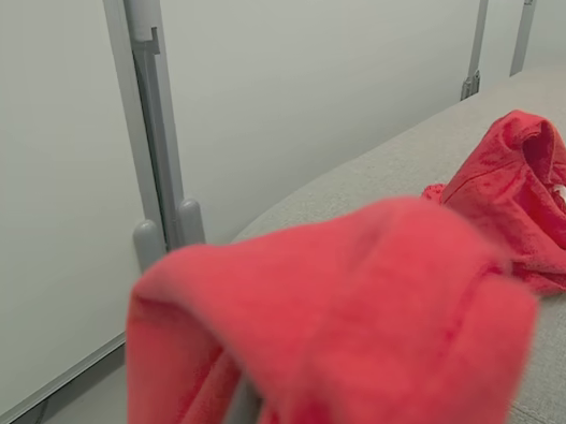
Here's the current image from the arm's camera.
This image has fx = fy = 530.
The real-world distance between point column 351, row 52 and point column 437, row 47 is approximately 379 mm.
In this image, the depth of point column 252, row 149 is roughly 910 mm.
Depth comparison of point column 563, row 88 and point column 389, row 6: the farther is point column 389, row 6.
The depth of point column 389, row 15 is 1081 mm.
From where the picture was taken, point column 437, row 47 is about 1294 mm away.
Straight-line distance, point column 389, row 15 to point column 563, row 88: 385 mm.
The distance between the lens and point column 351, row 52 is 1030 mm.
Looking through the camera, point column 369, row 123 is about 1176 mm away.
